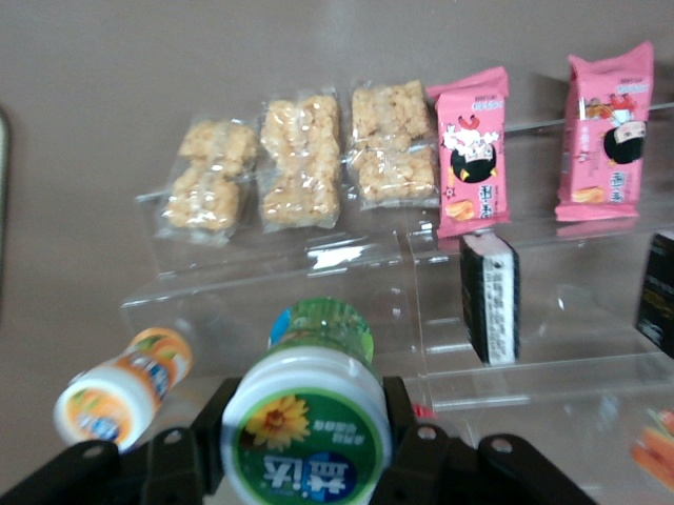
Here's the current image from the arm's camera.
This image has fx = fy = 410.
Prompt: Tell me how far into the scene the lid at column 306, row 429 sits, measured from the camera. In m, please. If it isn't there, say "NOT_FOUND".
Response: 0.119 m

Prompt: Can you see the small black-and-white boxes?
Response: yes

